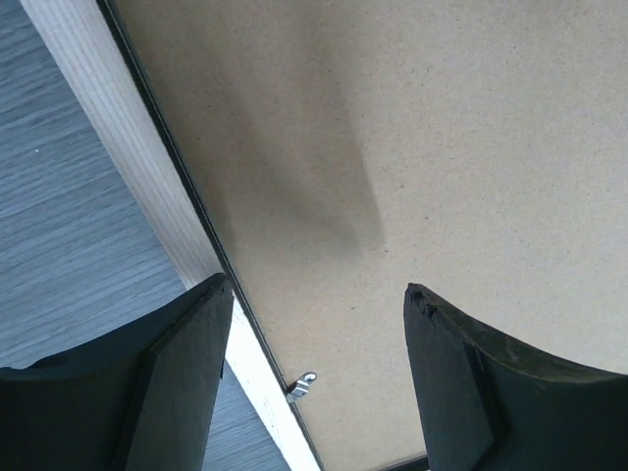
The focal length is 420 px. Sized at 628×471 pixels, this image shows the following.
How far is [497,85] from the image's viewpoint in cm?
14.4

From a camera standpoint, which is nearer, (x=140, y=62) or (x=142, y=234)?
(x=140, y=62)

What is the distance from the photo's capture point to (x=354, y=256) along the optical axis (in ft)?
0.57

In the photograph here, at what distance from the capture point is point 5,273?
156 mm

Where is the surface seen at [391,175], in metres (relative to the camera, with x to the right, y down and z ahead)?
(0.029, -0.022, 0.157)

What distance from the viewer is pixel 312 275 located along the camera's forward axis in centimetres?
17.7

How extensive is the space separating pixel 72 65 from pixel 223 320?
8.6cm

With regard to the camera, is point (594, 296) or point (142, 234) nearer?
point (142, 234)

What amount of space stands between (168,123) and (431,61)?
86mm

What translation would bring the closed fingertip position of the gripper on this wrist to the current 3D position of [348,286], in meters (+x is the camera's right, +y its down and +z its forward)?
(0.015, 0.003, 0.035)

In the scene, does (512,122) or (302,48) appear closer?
(302,48)

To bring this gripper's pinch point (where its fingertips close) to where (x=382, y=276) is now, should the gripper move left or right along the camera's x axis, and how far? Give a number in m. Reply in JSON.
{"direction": "right", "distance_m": 0.029}

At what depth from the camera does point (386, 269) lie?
0.18 metres

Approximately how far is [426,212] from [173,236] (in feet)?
0.32

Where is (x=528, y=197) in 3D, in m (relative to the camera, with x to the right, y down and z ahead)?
(0.089, -0.016, 0.174)

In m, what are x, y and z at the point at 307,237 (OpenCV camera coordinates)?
(-0.002, 0.001, 0.166)

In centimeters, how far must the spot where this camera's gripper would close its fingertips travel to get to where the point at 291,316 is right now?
4.4

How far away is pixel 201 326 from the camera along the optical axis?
117 millimetres

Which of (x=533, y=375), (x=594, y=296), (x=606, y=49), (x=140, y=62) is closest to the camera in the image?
(x=533, y=375)

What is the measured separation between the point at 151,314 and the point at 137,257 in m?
0.07

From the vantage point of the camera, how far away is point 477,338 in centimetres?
9.1

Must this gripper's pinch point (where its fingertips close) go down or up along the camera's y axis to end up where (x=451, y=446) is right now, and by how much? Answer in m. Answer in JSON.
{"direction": "down", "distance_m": 0.029}

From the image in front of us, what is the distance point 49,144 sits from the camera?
0.13 meters

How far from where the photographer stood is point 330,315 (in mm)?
192

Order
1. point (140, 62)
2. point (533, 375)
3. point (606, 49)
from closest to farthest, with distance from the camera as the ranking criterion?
point (533, 375), point (140, 62), point (606, 49)

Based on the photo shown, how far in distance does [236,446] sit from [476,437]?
20.8cm
